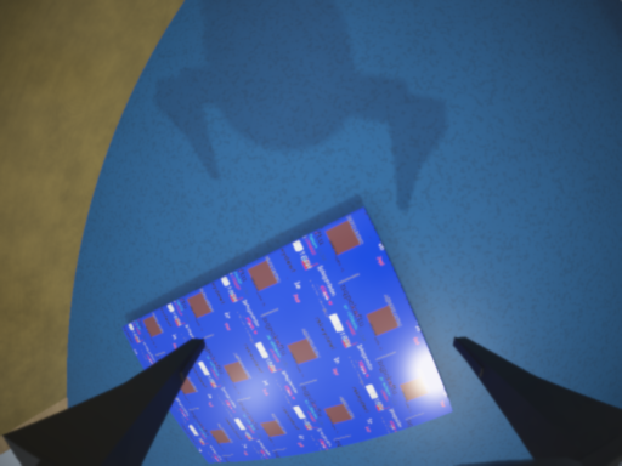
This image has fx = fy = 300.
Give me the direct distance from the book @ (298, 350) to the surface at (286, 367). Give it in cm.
Around 1.8 cm, point to point.
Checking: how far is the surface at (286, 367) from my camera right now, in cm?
Approximately 20.3 cm.
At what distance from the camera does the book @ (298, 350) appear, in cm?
Its depth is about 20.0 cm.
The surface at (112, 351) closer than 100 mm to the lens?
Nope.
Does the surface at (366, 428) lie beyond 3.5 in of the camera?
Yep.
